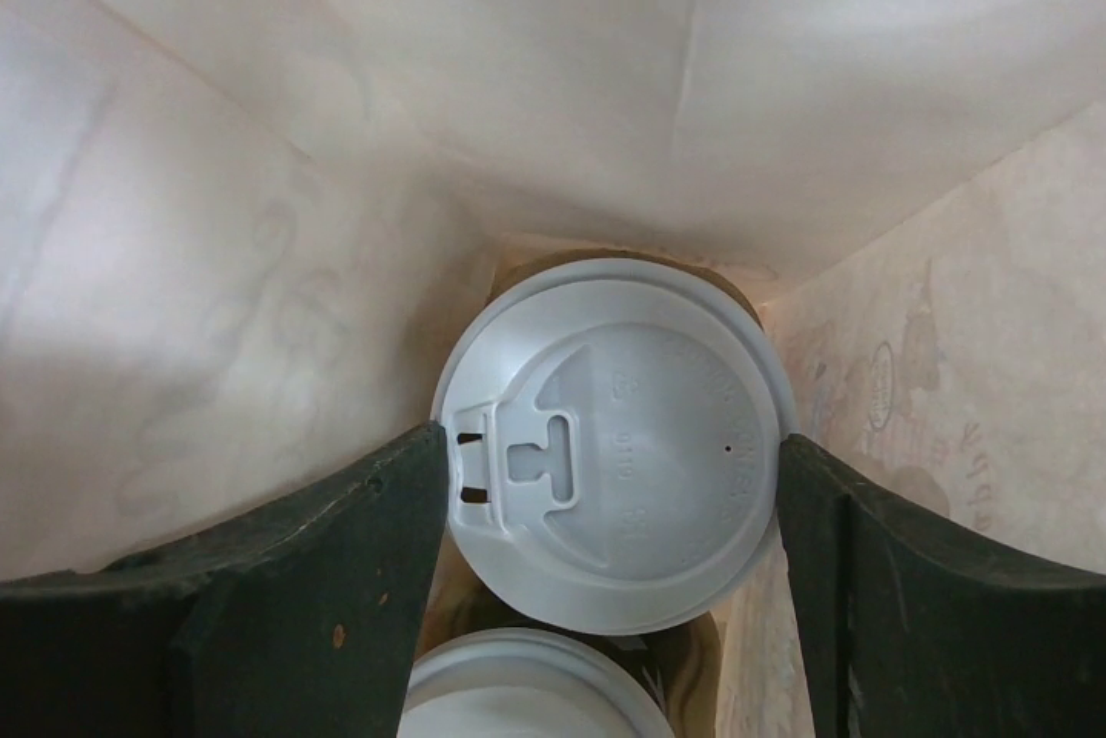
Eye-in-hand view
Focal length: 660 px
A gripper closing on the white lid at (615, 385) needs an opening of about 0.075 m.
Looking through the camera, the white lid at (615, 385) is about 0.145 m away.
